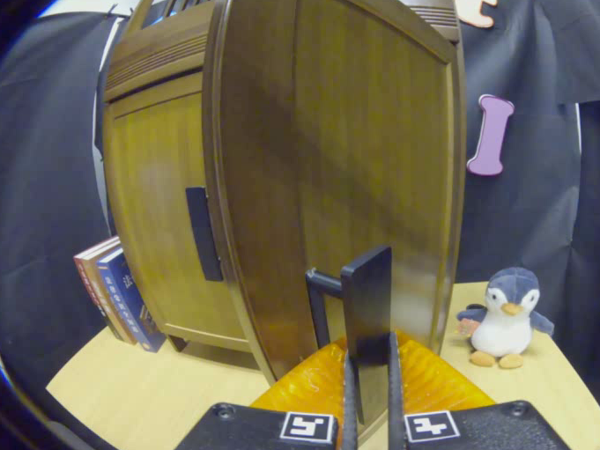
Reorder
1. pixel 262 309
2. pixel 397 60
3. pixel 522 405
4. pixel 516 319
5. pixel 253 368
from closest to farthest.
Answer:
pixel 522 405
pixel 262 309
pixel 397 60
pixel 516 319
pixel 253 368

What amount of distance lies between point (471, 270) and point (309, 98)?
947mm

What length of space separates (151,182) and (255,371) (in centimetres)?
44.2

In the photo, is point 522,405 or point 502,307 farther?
point 502,307

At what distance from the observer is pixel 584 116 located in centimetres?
46.5

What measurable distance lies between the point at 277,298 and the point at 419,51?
0.854ft

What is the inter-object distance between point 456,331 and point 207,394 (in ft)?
1.71

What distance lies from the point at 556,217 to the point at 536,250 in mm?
162

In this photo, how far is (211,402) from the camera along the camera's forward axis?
414 mm

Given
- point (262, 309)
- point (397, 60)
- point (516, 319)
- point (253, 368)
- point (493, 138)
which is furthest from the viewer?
point (493, 138)

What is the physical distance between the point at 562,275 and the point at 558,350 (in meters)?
0.55

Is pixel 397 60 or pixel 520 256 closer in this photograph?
pixel 397 60

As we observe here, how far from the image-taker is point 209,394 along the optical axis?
0.44 m

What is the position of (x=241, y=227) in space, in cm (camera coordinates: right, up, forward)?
(-2.8, -0.1, 13.2)

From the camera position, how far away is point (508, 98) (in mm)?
619

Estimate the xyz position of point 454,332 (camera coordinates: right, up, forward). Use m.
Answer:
(0.330, -0.279, 0.513)

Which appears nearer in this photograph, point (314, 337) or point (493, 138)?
point (314, 337)

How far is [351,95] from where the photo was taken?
6.50 inches

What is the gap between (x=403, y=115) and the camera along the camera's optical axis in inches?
8.12

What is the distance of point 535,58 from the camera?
0.54 metres

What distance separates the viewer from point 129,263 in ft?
1.54

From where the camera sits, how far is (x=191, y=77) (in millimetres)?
321

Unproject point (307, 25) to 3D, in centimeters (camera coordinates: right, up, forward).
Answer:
(-0.5, 12.4, 12.0)
